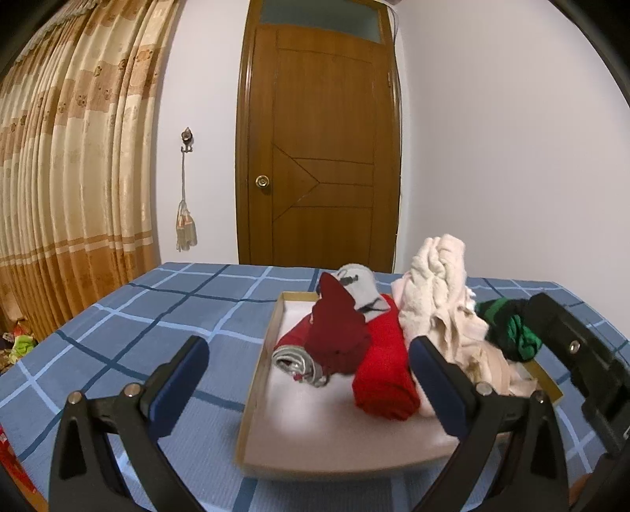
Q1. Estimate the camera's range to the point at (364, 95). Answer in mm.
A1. 1054 millimeters or so.

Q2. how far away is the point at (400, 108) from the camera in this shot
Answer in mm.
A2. The point at (400, 108) sits about 1117 millimeters away.

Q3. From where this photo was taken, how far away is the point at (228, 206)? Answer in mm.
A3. Depth: 1112 millimeters.

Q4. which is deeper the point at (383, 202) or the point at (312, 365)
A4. It's the point at (383, 202).

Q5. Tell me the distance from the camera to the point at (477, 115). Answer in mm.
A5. It's 675 millimeters away.

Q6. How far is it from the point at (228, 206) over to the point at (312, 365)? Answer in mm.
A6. Just about 1070 millimeters.

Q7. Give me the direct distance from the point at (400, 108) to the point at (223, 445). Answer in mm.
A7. approx 1583 millimeters

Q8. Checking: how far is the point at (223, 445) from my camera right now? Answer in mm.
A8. Maybe 146 millimeters.

